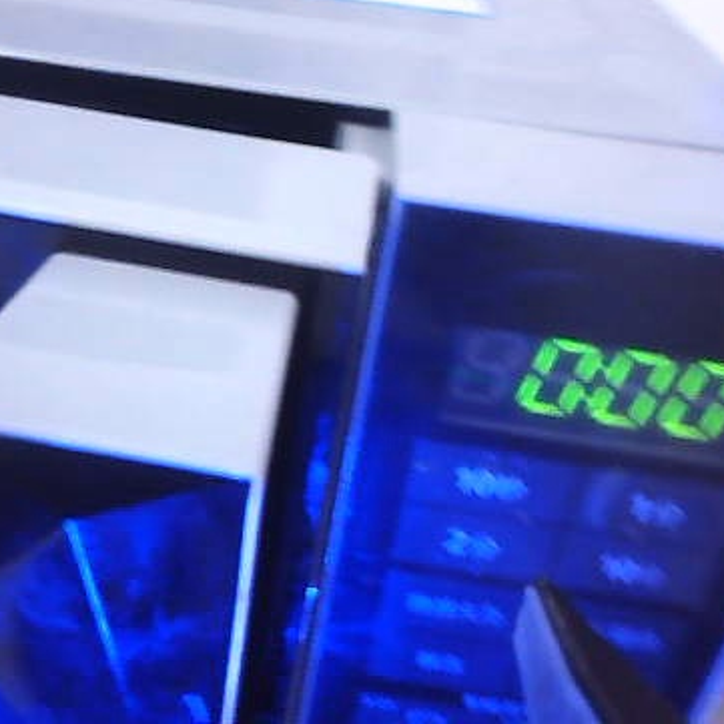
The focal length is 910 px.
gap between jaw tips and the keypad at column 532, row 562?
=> 8.9 cm, roughly.
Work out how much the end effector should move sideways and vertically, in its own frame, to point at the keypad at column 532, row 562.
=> It's 5.3 cm to the right and 5.3 cm down in the gripper's frame.
